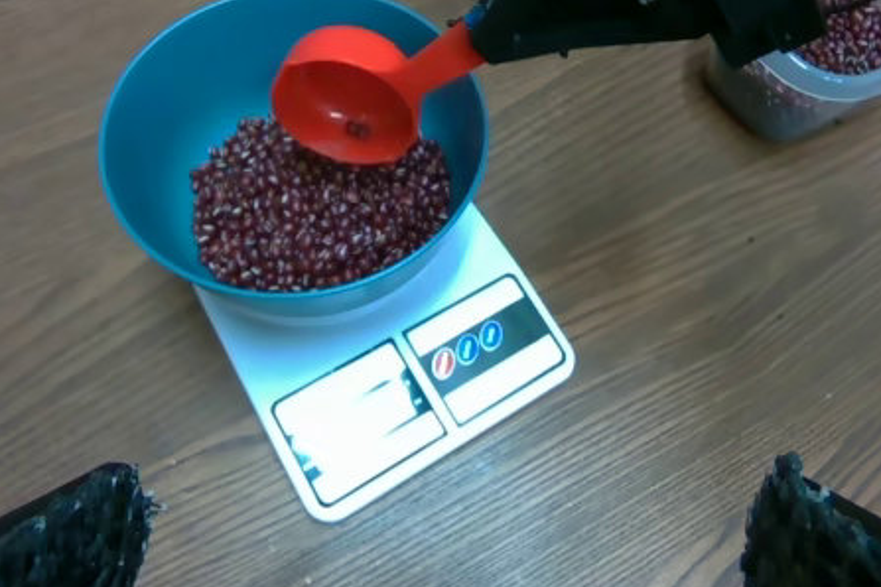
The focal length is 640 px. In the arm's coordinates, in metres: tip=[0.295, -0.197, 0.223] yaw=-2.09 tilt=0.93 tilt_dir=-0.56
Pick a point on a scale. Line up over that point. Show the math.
Scale: pixel (385, 381)
Going straight down, the gripper lands at: (423, 570)
Gap right in the picture ≈ -0.023 m
Gap up in the picture ≈ 0.085 m
Picture right, in the arm's axes = (cos(yaw), sin(yaw)) = (cos(-2.09), sin(-2.09)) = (-0.496, -0.868)
Picture up, in the arm's axes = (-sin(yaw), cos(yaw)) = (0.868, -0.496)
Move = gap right × picture right + gap up × picture up = -0.023 × (-0.496, -0.868) + 0.085 × (0.868, -0.496) = (0.085, -0.022) m
New position = tip + move = (0.295, -0.197) + (0.085, -0.022) = (0.380, -0.219) m
Distance to move = √(0.085² + (-0.022)²) = 0.088 m
Lined up before moving (within 0.02 m)? 0.088 ≥ 0.02, so no
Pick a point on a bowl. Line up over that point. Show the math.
Bowl: pixel (196, 79)
Going straight down, the gripper lands at: (423, 570)
Gap right in the picture ≈ -0.124 m
Gap up in the picture ≈ 0.216 m
Picture right, in the arm's axes = (cos(yaw), sin(yaw)) = (cos(-2.09), sin(-2.09)) = (-0.496, -0.868)
Picture up, in the arm's axes = (-sin(yaw), cos(yaw)) = (0.868, -0.496)
Move = gap right × picture right + gap up × picture up = -0.124 × (-0.496, -0.868) + 0.216 × (0.868, -0.496) = (0.249, 0.000) m
New position = tip + move = (0.295, -0.197) + (0.249, 0.000) = (0.544, -0.197) m
Distance to move = √(0.249² + 0.000²) = 0.249 m
Lined up before moving (within 0.02 m)? 0.249 ≥ 0.02, so no
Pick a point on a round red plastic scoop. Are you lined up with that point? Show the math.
Round red plastic scoop: pixel (349, 87)
Going straight down, the gripper lands at: (423, 570)
Gap right in the picture ≈ -0.041 m
Gap up in the picture ≈ 0.178 m
Picture right, in the arm's axes = (cos(yaw), sin(yaw)) = (cos(-2.09), sin(-2.09)) = (-0.496, -0.868)
Picture up, in the arm's axes = (-sin(yaw), cos(yaw)) = (0.868, -0.496)
Move = gap right × picture right + gap up × picture up = -0.041 × (-0.496, -0.868) + 0.178 × (0.868, -0.496) = (0.175, -0.053) m
New position = tip + move = (0.295, -0.197) + (0.175, -0.053) = (0.470, -0.250) m
Distance to move = √(0.175² + (-0.053)²) = 0.183 m
Lined up (within 0.02 m)? 0.183 ≥ 0.02, so no
